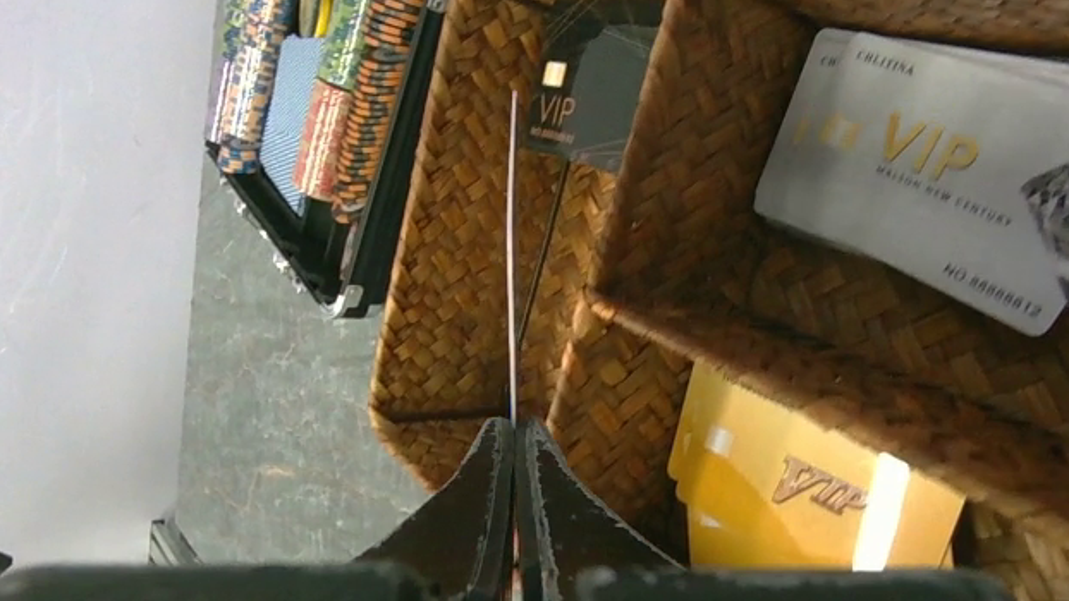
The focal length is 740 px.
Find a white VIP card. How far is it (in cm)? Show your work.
Pixel: (968, 170)
Edges: (922, 281), (1006, 70)
Apparent size = sqrt((1006 - 922)**2 + (281 - 70)**2) = 227 px
Physical size ~ 5.5 cm
Distance = focal length * physical size / apparent size = 740 * 5.5 / 227 = 17.9 cm
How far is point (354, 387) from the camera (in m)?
0.489
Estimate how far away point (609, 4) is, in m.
0.254
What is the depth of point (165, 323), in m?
0.827
